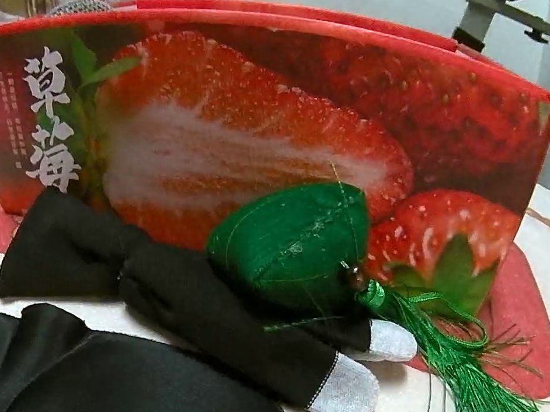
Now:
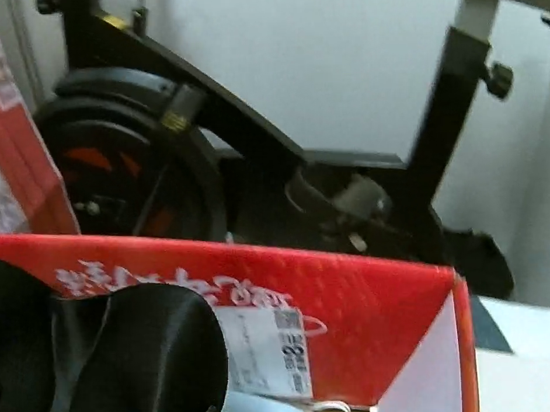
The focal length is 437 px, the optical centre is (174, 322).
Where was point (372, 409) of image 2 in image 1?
hidden
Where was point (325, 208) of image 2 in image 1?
hidden
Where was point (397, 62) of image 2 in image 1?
hidden
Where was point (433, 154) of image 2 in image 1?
hidden
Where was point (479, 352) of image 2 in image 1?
hidden
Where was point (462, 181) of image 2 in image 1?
hidden
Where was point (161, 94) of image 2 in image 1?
hidden
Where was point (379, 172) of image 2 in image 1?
hidden
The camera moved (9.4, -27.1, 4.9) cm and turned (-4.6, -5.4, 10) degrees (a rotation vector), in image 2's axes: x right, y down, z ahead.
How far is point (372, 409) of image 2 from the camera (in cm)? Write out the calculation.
In image 1: hidden, so can't triangulate
Estimated depth ≈ 23.8 cm
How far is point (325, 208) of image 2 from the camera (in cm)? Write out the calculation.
In image 1: hidden, so can't triangulate
Estimated depth ≈ 46.4 cm
